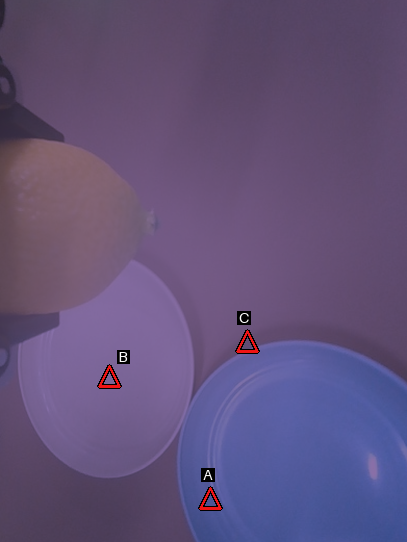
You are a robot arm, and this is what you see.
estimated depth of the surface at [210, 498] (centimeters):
32.6
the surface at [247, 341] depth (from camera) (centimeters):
33.3
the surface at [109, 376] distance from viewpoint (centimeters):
37.7
